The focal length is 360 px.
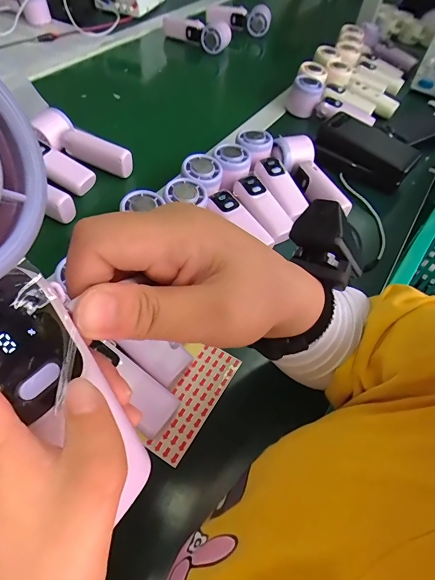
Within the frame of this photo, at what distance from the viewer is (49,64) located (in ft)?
2.450

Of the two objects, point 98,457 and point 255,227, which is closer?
point 98,457

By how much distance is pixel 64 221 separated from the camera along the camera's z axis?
1.523 feet

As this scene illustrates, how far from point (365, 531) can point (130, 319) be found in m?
0.160

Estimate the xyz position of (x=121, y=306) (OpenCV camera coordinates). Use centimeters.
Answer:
(-3.4, 0.6, 12.5)

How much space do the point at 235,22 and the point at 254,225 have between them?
0.802 meters

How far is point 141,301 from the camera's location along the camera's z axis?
0.421 feet

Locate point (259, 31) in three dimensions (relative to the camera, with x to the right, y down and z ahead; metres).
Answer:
(0.114, -0.711, 0.974)

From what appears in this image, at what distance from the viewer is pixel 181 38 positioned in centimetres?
87.7

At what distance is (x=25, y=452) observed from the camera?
89 mm

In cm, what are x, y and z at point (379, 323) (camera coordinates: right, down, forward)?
(12.3, 2.5, 26.9)

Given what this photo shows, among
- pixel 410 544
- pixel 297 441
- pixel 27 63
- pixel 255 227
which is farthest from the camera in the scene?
pixel 27 63

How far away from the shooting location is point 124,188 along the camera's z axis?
555mm

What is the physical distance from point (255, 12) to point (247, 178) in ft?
2.373

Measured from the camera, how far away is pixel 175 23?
859mm

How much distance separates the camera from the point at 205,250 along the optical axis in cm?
13.4

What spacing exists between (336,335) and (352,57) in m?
0.779

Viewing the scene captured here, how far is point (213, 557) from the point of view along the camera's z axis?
21.7 cm

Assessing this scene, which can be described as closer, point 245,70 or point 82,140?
point 82,140

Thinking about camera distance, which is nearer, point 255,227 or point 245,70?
point 255,227

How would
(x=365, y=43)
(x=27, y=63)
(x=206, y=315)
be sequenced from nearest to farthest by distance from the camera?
(x=206, y=315) → (x=27, y=63) → (x=365, y=43)

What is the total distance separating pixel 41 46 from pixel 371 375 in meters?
0.950

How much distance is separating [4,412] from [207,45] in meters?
0.976
